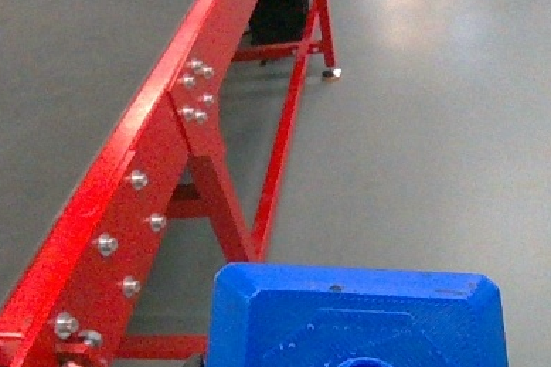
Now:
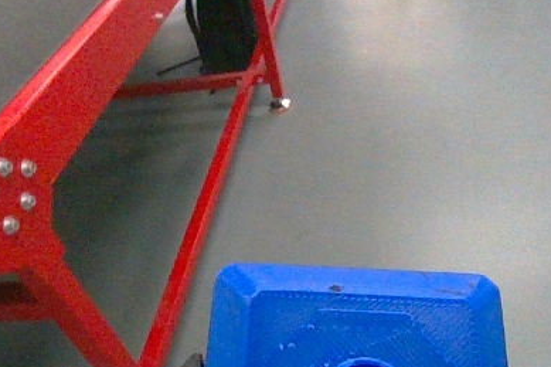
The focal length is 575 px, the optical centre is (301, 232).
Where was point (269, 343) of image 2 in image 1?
moved
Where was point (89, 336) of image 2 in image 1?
[239, 232]
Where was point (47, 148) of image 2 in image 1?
[217, 58]
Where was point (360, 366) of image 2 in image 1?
on the gripper
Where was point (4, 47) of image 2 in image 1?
out of view
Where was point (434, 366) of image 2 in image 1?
on the gripper
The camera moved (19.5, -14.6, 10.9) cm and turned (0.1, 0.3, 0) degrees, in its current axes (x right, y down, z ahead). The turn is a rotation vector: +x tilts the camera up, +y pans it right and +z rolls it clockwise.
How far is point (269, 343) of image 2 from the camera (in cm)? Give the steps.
Match in image 1: it moved, so can't triangulate
Depth ≈ 7.5 cm
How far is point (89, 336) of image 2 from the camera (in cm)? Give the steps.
Match in image 1: (239, 232)
Lens distortion: small
With the camera's turn undone = (239, 232) rotated by (-0.1, -0.3, 0) degrees = (236, 233)
Shift in x = 236 - 89 = 147 px
Pixels from centre = 236 - 301 = -65 px
Depth = (focal length × move right - pixels from centre × move ahead) / shift = (575 × 19.5 - (-65) × 10.9) / 147 = (11212.5 - (-708.5)) / 147 = 11921 / 147 = 81.1 cm
